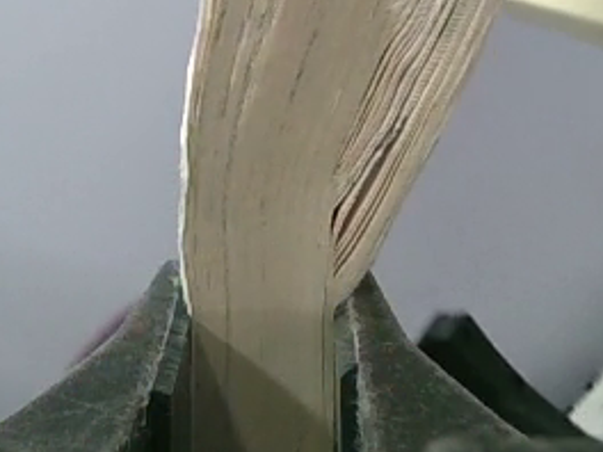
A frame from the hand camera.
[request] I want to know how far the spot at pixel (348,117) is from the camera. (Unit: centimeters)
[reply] I'd estimate 12.2 cm.
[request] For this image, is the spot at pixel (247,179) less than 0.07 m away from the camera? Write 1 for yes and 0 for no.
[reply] 0
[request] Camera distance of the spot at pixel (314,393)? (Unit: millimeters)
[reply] Around 133 mm.
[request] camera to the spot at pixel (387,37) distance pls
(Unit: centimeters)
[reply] It's about 12.0 cm away.
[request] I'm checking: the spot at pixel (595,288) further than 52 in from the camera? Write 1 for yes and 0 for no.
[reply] 0
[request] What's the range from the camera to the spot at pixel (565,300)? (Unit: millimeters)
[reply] That's 870 mm.
